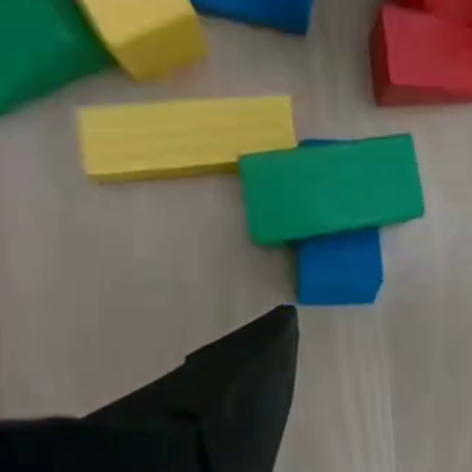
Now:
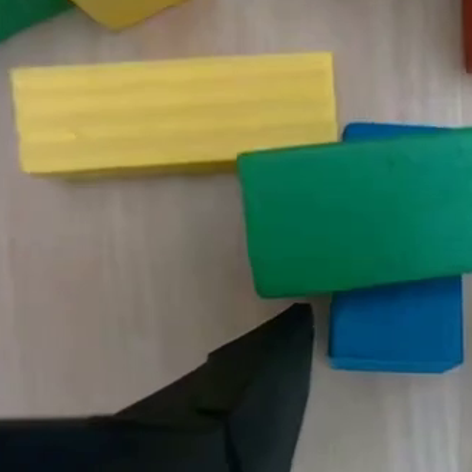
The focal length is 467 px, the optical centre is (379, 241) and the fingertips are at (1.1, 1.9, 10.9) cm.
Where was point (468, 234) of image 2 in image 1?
[378, 200]
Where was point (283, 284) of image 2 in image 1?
[269, 234]
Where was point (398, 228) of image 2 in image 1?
[336, 198]
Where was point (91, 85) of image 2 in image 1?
[133, 116]
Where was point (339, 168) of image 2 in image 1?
[300, 162]
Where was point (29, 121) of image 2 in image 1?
[92, 140]
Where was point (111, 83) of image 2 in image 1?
[147, 116]
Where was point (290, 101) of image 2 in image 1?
[264, 125]
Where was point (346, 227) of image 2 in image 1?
[306, 198]
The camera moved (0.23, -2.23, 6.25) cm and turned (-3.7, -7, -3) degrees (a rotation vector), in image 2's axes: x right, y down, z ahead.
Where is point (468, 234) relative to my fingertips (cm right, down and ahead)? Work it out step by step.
Same point in image 1: (378, 200)
Lens distortion: small
With the camera's turn undone = (378, 200) rotated by (3.7, 7, 3) degrees = (439, 170)
Disparity in y = 170 − 234 = -64 px
Pixels from centre = 170 − 241 = -71 px
Depth = (focal length × move down − pixels from centre × move ahead) ÷ disparity = (467 × (-2.23) − (-71) × 6.25) ÷ (-64) = (-1041.41 − (-443.75)) ÷ (-64) = -597.66 ÷ (-64) = 9.3 cm
Right of the camera = (x − centre x) × depth ÷ focal length = (468 − 379) × 9.3 ÷ 467 = 1.8 cm
Down from the camera = (y − centre y) × depth ÷ focal length = (234 − 241) × 9.3 ÷ 467 = -0.1 cm
From the fingertips = (right, down, depth) − fingertips = (1.8, -0.1, 9.3) − (1.1, 1.9, 10.9) = (0.7, -2.0, -1.6) cm
Is that point where the fingertips would close? no
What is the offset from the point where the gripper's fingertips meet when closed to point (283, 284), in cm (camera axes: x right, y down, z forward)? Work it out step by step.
Same point in image 1: (269, 234)
Lens distortion: small
With the camera's turn undone = (269, 234) rotated by (3.7, 7, 3) degrees = (329, 200)
Disparity in y = 200 − 284 = -84 px
Pixels from centre = 200 − 241 = -41 px
Depth = (focal length × move down − pixels from centre × move ahead) ÷ disparity = (467 × (-2.23) − (-41) × 6.25) ÷ (-84) = (-1041.41 − (-256.25)) ÷ (-84) = -785.16 ÷ (-84) = 9.3 cm
Right of the camera = (x − centre x) × depth ÷ focal length = (283 − 379) × 9.3 ÷ 467 = -1.9 cm
Down from the camera = (y − centre y) × depth ÷ focal length = (284 − 241) × 9.3 ÷ 467 = 0.9 cm
From the fingertips = (right, down, depth) − fingertips = (-1.9, 0.9, 9.3) − (1.1, 1.9, 10.9) = (-3.0, -1.0, -1.6) cm
Is that point where the fingertips would close? maybe
